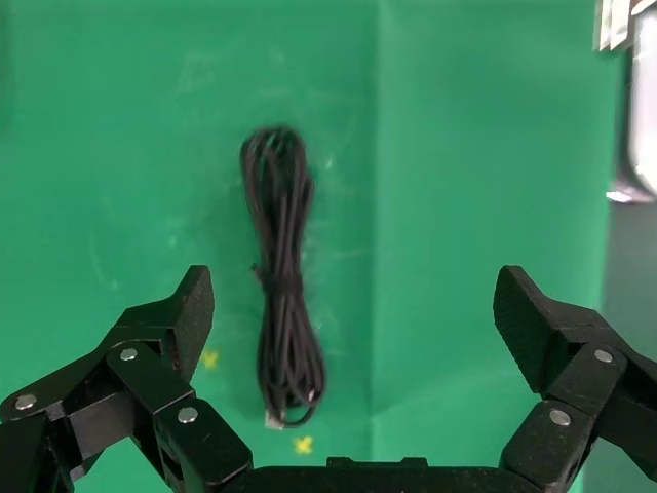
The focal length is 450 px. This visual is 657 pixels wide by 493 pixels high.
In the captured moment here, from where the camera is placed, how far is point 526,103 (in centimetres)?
26.4

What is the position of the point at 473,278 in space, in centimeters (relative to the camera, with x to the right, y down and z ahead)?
(9.0, 2.0, 27.7)

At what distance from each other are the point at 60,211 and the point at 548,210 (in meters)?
0.303

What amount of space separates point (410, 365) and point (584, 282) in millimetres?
120

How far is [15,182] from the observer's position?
27.8 cm

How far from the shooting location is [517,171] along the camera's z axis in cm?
26.9

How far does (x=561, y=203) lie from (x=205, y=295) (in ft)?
0.734

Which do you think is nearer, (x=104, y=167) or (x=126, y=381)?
(x=126, y=381)

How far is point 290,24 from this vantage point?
262mm

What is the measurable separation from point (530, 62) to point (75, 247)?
29.9 centimetres

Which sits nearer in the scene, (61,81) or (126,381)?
(126,381)

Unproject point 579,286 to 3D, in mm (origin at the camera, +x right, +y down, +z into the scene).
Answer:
(156, 25, 275)

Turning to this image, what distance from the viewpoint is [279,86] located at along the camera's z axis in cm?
26.7

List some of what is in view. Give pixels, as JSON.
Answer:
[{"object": "data cable", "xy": [284, 278]}]

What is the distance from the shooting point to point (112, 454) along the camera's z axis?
0.980ft

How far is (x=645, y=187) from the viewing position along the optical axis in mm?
267

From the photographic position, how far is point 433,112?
0.266 metres
